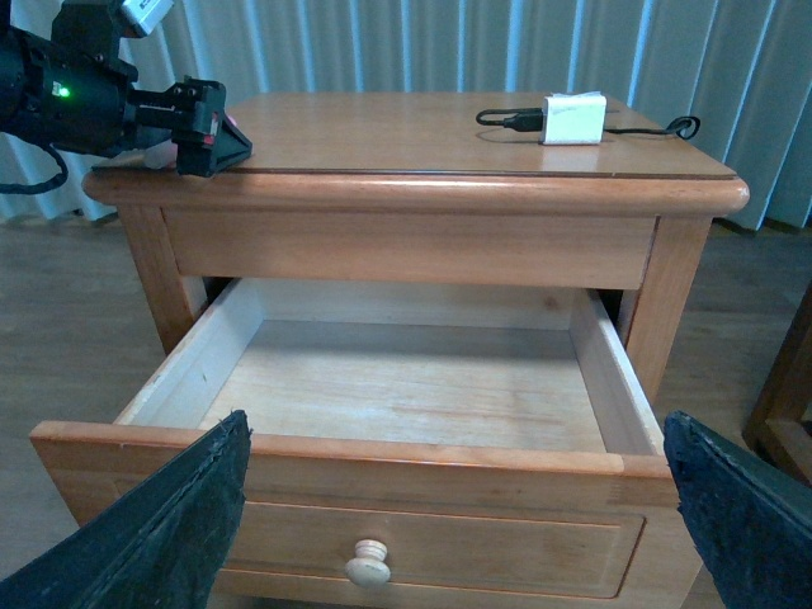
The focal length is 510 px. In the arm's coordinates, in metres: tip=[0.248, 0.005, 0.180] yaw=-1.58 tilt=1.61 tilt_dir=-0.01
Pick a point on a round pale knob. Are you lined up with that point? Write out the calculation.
Round pale knob: pixel (371, 562)
Going straight down, the gripper lands: below the picture
Error right in the picture ≈ -0.034 m
Error up in the picture ≈ 0.099 m
Picture right, in the arm's axes = (cos(yaw), sin(yaw)) = (cos(-1.58), sin(-1.58)) = (-0.009, -1.000)
Picture up, in the arm's axes = (-sin(yaw), cos(yaw)) = (1.000, -0.009)
Move = error right × picture right + error up × picture up = -0.034 × (-0.009, -1.000) + 0.099 × (1.000, -0.009) = (0.099, 0.033) m
Goal = tip + move = (0.248, 0.005) + (0.099, 0.033) = (0.347, 0.038) m
Length of the move = √(0.099² + 0.033²) = 0.104 m
Lined up (within 0.02 m)? 0.104 ≥ 0.02, so no
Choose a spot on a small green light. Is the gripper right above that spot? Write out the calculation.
Small green light: pixel (61, 91)
Going straight down, the gripper lands: below the picture
Error right in the picture ≈ -0.201 m
Error up in the picture ≈ 0.225 m
Picture right, in the arm's axes = (cos(yaw), sin(yaw)) = (cos(-1.58), sin(-1.58)) = (-0.009, -1.000)
Picture up, in the arm's axes = (-sin(yaw), cos(yaw)) = (1.000, -0.009)
Move = error right × picture right + error up × picture up = -0.201 × (-0.009, -1.000) + 0.225 × (1.000, -0.009) = (0.227, 0.199) m
Goal = tip + move = (0.248, 0.005) + (0.227, 0.199) = (0.475, 0.204) m
Length of the move = √(0.227² + 0.199²) = 0.302 m
Lined up (within 0.02 m)? 0.302 ≥ 0.02, so no
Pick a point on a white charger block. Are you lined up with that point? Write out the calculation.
White charger block: pixel (574, 119)
Going straight down, the gripper lands: below the picture
Error right in the picture ≈ 0.126 m
Error up in the picture ≈ 0.357 m
Picture right, in the arm's axes = (cos(yaw), sin(yaw)) = (cos(-1.58), sin(-1.58)) = (-0.009, -1.000)
Picture up, in the arm's axes = (-sin(yaw), cos(yaw)) = (1.000, -0.009)
Move = error right × picture right + error up × picture up = 0.126 × (-0.009, -1.000) + 0.357 × (1.000, -0.009) = (0.356, -0.129) m
Goal = tip + move = (0.248, 0.005) + (0.356, -0.129) = (0.604, -0.124) m
Length of the move = √(0.356² + (-0.129)²) = 0.379 m
Lined up (within 0.02 m)? 0.379 ≥ 0.02, so no
